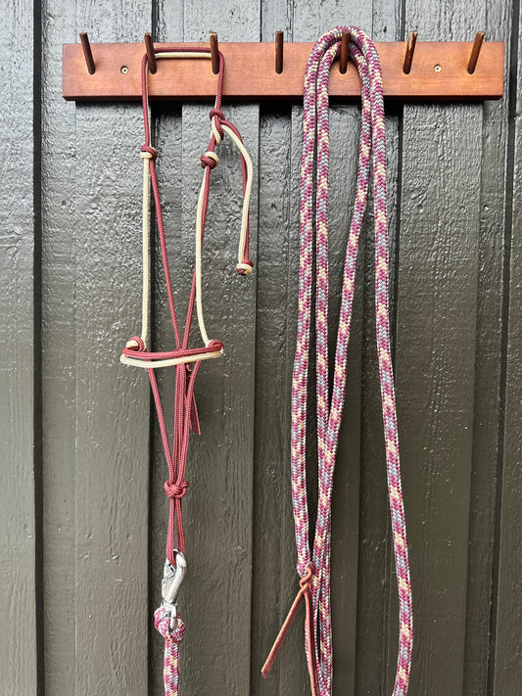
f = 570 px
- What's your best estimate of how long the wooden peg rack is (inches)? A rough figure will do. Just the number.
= 20
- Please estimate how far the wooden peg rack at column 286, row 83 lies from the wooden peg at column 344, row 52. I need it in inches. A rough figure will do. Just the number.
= 3
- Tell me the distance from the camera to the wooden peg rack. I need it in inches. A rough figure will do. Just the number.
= 27
